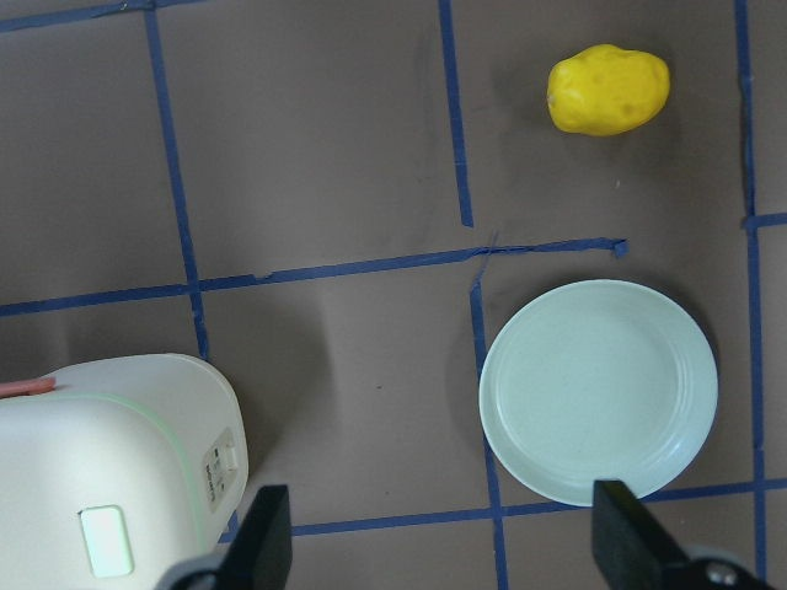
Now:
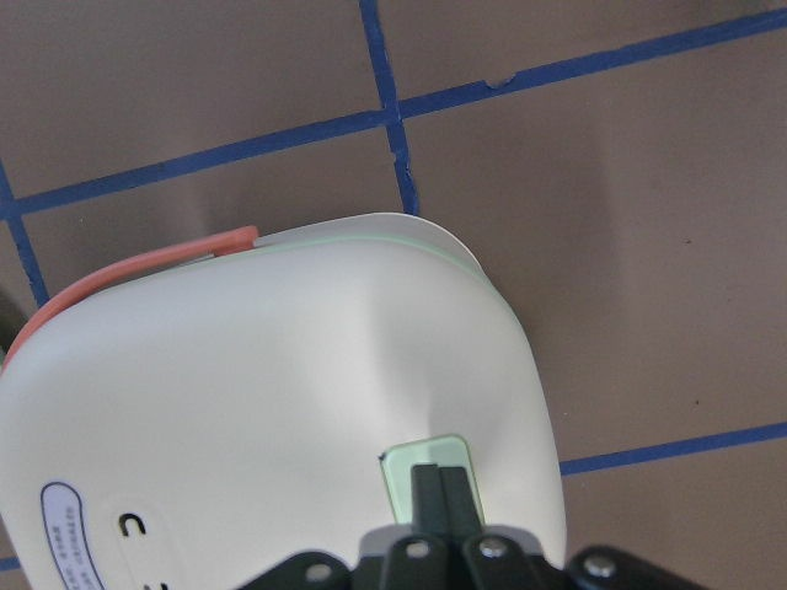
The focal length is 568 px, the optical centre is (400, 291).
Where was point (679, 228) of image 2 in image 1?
[373, 377]
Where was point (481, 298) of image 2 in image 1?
[149, 437]
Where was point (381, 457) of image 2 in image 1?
[79, 513]
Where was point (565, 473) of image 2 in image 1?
[295, 534]
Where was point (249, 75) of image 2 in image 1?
[104, 254]
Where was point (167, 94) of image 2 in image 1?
[50, 259]
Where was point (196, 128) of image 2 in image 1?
[66, 282]
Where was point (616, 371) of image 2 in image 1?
[333, 467]
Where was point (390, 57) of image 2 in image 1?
[194, 253]
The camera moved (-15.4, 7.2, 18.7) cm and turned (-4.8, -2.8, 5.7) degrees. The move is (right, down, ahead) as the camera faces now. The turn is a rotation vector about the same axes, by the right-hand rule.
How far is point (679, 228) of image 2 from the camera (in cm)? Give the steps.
Same point in image 1: (373, 377)
Lens distortion: small
Without the rotation = (373, 377) rotated by (4.8, 2.8, -5.7) degrees = (407, 330)
Shift in x = 407 - 679 = -272 px
Pixels from centre = 407 - 400 = 7 px
Depth = (focal length * move right - pixels from centre * move ahead) / shift = (568 * (-15.4) - 7 * 18.7) / (-272) = (-8747.2 - 130.9) / (-272) = -8878.1 / (-272) = 32.6 cm
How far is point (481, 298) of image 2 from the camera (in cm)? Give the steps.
Same point in image 1: (149, 437)
Lens distortion: small
Without the rotation = (149, 437) rotated by (4.8, 2.8, -5.7) degrees = (199, 407)
Shift in x = 199 - 481 = -282 px
Pixels from centre = 199 - 400 = -201 px
Depth = (focal length * move right - pixels from centre * move ahead) / shift = (568 * (-15.4) - (-201) * 18.7) / (-282) = (-8747.2 - (-3758.7)) / (-282) = -4988.5 / (-282) = 17.7 cm
